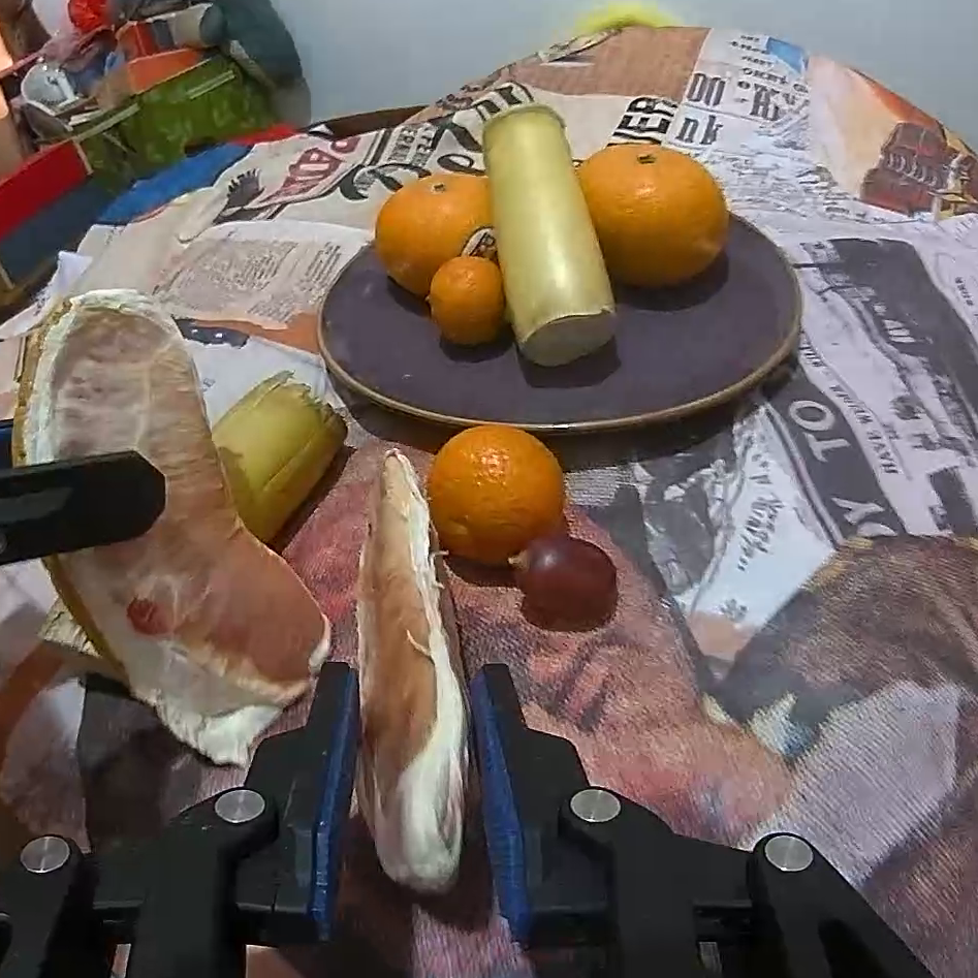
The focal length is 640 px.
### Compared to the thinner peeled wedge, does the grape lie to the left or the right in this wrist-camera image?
right

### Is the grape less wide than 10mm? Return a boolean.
false

